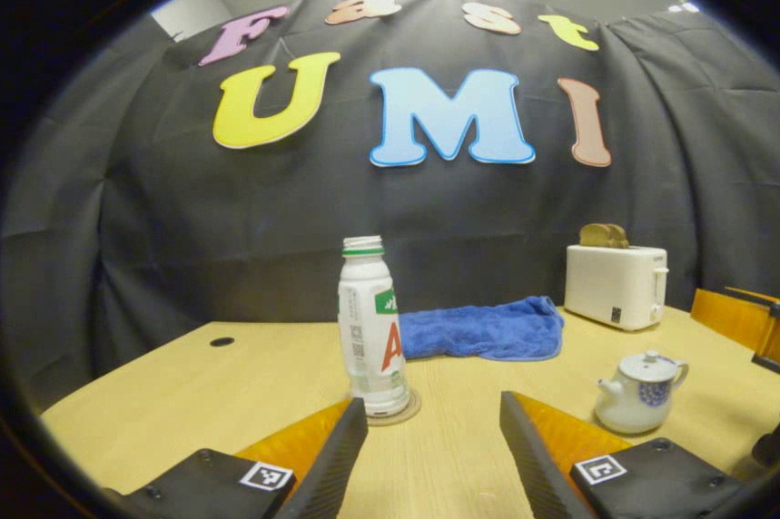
How wide do my fingers need to spread to hold the bottle? Tell me briefly. The real width of the bottle is roughly 56 millimeters.
Could you figure out which of the blue cloth and the teapot lid is farther away? Answer in a sentence. When the blue cloth and the teapot lid are compared by camera distance, the farther is the blue cloth.
